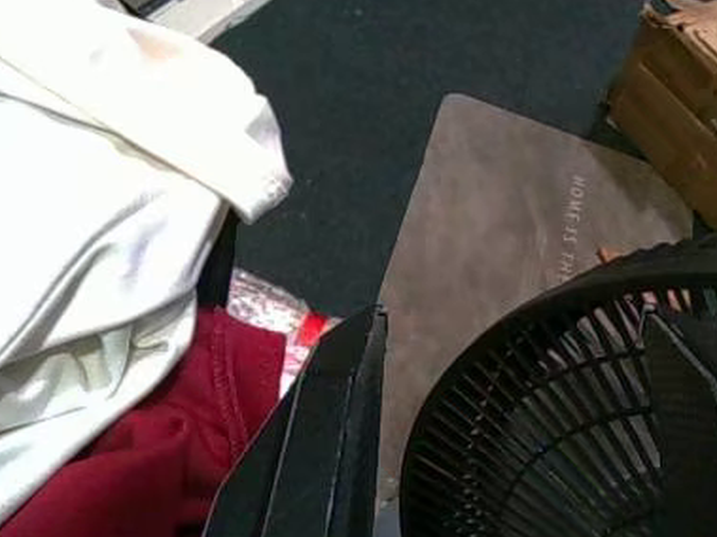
distance camera to the surface at (598, 409) (centimetres): 28.9
distance camera to the surface at (297, 450) (centimetres): 8.1
distance camera to the surface at (231, 29) (centimetres): 94.2
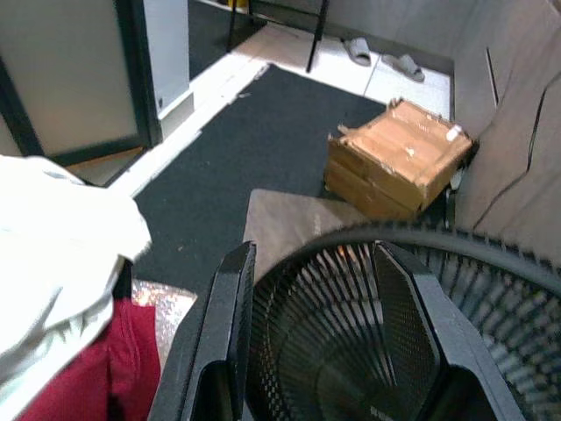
distance camera to the surface at (403, 317) (centimetres): 8.6
distance camera to the surface at (128, 147) (centimetres): 101.5
distance camera to the surface at (77, 280) (centimetres): 21.8
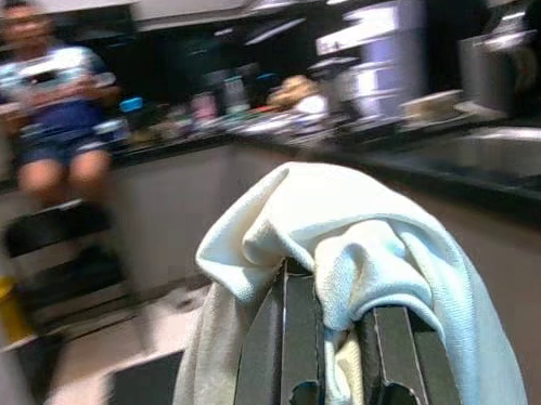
distance camera to the surface at (393, 217) (centimetres): 9.0
distance camera to the surface at (427, 312) (centimetres): 7.6
distance camera to the surface at (336, 213) (centimetres): 9.1
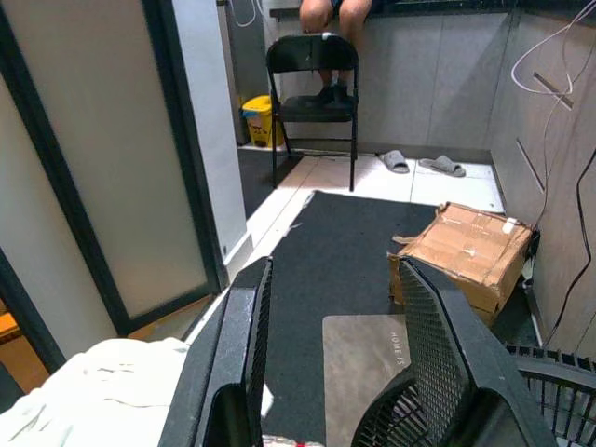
distance camera to the surface at (441, 397) (centimetres): 7.7
distance camera to the surface at (575, 207) (centimetres): 82.8
distance camera to the surface at (142, 82) (centimetres): 82.9
